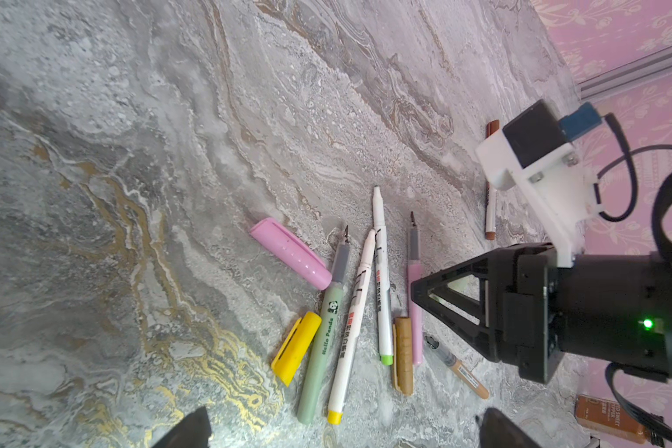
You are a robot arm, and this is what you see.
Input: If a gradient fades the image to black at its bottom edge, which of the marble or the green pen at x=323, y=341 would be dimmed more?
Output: The green pen
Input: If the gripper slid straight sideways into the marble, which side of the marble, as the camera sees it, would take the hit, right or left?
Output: Right
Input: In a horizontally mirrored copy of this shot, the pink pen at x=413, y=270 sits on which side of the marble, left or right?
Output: Left
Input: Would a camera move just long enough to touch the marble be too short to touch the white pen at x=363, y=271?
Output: Yes
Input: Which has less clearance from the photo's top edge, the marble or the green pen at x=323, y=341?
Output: The marble
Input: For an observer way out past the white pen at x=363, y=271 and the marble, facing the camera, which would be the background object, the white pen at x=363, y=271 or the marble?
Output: The marble
